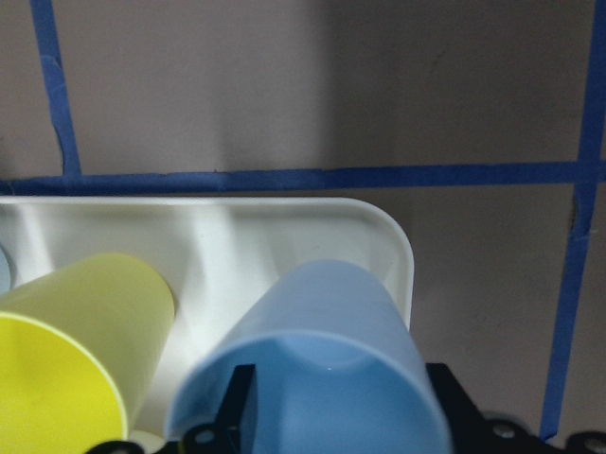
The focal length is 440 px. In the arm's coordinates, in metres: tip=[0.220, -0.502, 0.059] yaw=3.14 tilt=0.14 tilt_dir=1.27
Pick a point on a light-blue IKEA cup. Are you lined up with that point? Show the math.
Light-blue IKEA cup: pixel (344, 387)
Spot straight below the gripper: (337, 335)
Gap right in the image: about 0.002 m
Gap up in the image: about -0.015 m
Image right, in the arm's axes = (cos(yaw), sin(yaw)) = (cos(3.14), sin(3.14)) = (-1.000, 0.002)
Image up, in the arm's axes = (-sin(yaw), cos(yaw)) = (-0.002, -1.000)
Move = gap right * image right + gap up * image up = 0.002 * (-1.000, 0.002) + (-0.015) * (-0.002, -1.000) = (-0.002, 0.015) m
New position = tip + move = (0.220, -0.502) + (-0.002, 0.015) = (0.218, -0.487) m
Distance to move = sqrt((-0.002)^2 + 0.015^2) = 0.015 m
Lined up (within 0.02 m)? 0.015 < 0.02, so yes
